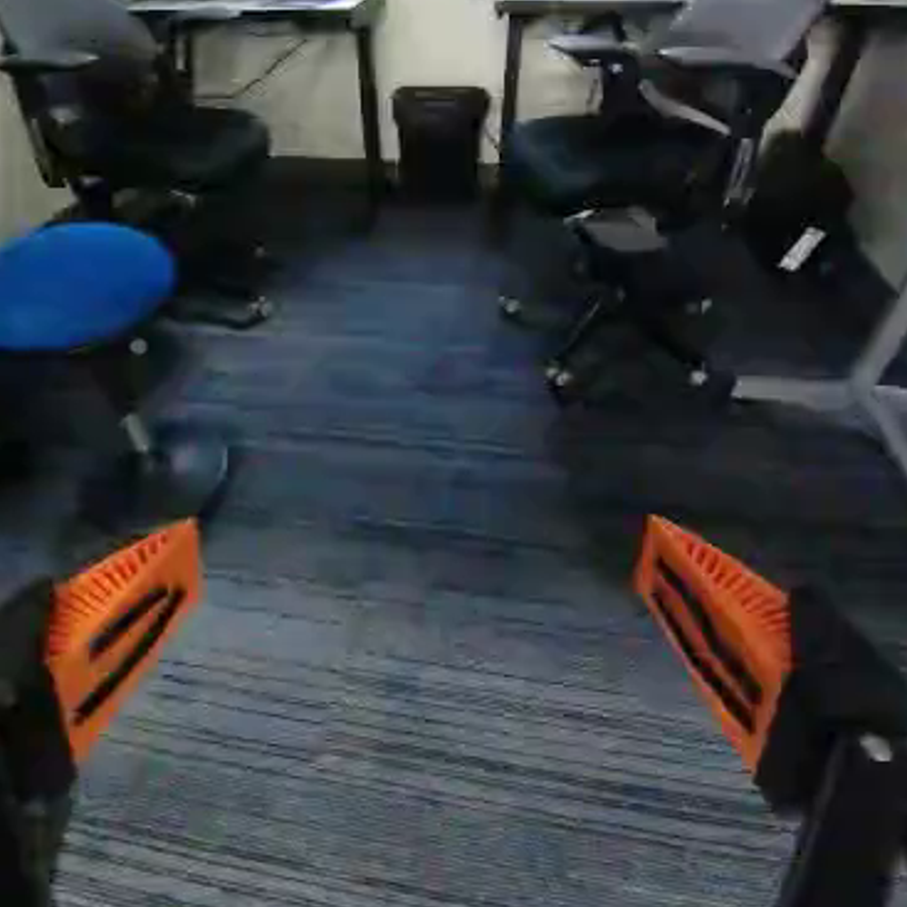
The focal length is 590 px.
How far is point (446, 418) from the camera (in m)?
1.451
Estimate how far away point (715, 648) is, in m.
0.139
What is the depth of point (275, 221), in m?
2.332
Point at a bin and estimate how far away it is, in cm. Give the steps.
Position in the image: (443, 139)
Endpoints: (399, 144), (480, 144)
Size in the image = 480 − 399 = 81 px
Real size ≈ 31.8 cm
Distance = focal length × real size / size in the image = 590 × 31.8 / 81 = 231.6 cm
